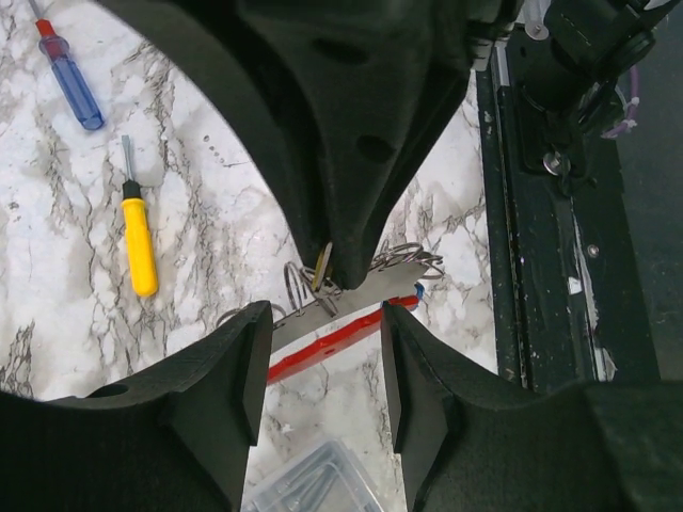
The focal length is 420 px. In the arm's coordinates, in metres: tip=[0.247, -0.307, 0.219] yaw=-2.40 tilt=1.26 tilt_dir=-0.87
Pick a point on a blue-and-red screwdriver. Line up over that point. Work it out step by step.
Blue-and-red screwdriver: pixel (53, 45)
Going straight down, the gripper lands at: (326, 314)
Offset right in the picture ≈ -0.241 m
Offset up in the picture ≈ 0.286 m
Picture right, in the arm's axes = (cos(yaw), sin(yaw)) = (cos(-2.40), sin(-2.40)) = (-0.737, -0.675)
Picture up, in the arm's axes = (-sin(yaw), cos(yaw)) = (0.675, -0.737)
Move = offset right × picture right + offset up × picture up = -0.241 × (-0.737, -0.675) + 0.286 × (0.675, -0.737) = (0.371, -0.048) m
New position = tip + move = (0.247, -0.307) + (0.371, -0.048) = (0.618, -0.355) m
Distance to move = √(0.371² + (-0.048)²) = 0.374 m
Lined up before the move (within 0.02 m)? 0.374 ≥ 0.02, so no
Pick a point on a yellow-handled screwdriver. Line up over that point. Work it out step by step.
Yellow-handled screwdriver: pixel (139, 239)
Going straight down, the gripper lands at: (326, 314)
Offset right in the picture ≈ -0.139 m
Offset up in the picture ≈ 0.103 m
Picture right, in the arm's axes = (cos(yaw), sin(yaw)) = (cos(-2.40), sin(-2.40)) = (-0.737, -0.675)
Picture up, in the arm's axes = (-sin(yaw), cos(yaw)) = (0.675, -0.737)
Move = offset right × picture right + offset up × picture up = -0.139 × (-0.737, -0.675) + 0.103 × (0.675, -0.737) = (0.172, 0.018) m
New position = tip + move = (0.247, -0.307) + (0.172, 0.018) = (0.419, -0.289) m
Distance to move = √(0.172² + 0.018²) = 0.173 m
Lined up before the move (within 0.02 m)? 0.173 ≥ 0.02, so no
